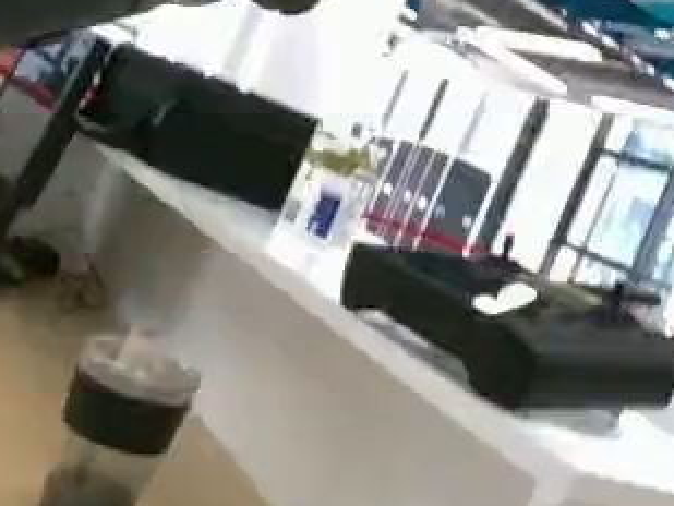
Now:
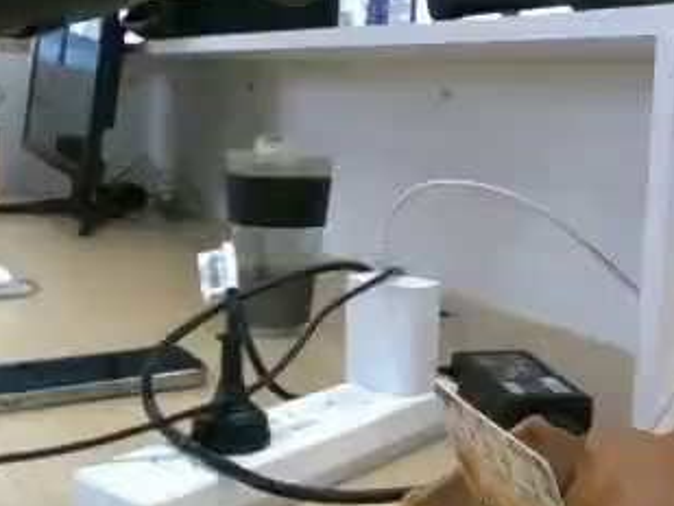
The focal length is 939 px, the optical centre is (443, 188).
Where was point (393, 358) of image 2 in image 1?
out of view
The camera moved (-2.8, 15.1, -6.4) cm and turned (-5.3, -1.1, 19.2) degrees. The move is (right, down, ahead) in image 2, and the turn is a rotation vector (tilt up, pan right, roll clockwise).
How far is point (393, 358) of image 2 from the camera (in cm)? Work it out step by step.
Match in image 1: out of view, so can't triangulate
Estimated depth ~ 51.2 cm
